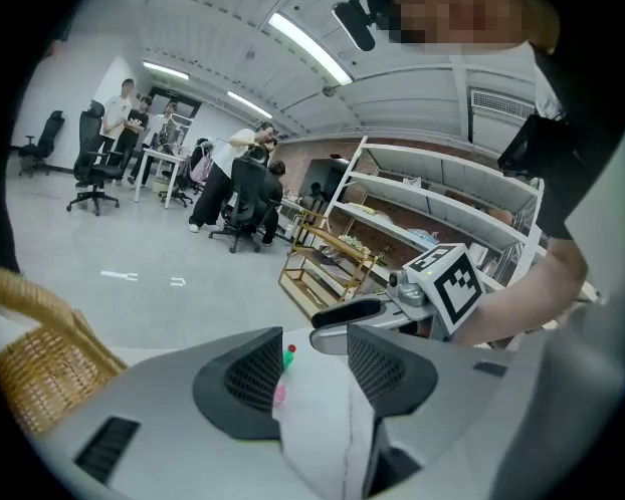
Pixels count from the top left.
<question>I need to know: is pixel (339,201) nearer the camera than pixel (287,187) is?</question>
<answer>Yes</answer>
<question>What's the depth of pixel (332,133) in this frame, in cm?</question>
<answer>About 300 cm</answer>
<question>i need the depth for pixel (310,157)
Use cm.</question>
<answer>About 345 cm</answer>
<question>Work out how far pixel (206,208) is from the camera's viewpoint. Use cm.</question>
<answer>About 168 cm</answer>
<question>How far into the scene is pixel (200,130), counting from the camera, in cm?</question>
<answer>About 327 cm</answer>
